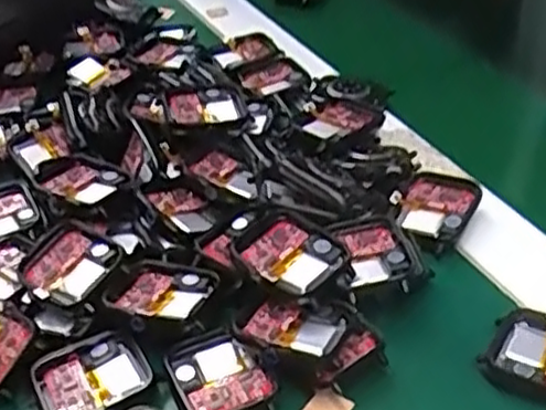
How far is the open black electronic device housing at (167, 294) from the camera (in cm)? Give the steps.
Endpoints: (104, 293), (199, 309)
Physical span ~ 4.0 cm
Apparent span = sqrt((199 - 104)**2 + (309 - 293)**2) = 96 px
Focal length ~ 770 px
Distance = focal length * physical span / apparent span = 770 * 4.0 / 96 = 32.1 cm
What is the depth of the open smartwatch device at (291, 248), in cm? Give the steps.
Endpoints: (254, 224), (336, 289)
Physical span ~ 4.3 cm
Apparent span = sqrt((336 - 254)**2 + (289 - 224)**2) = 105 px
Distance = focal length * physical span / apparent span = 770 * 4.3 / 105 = 31.5 cm
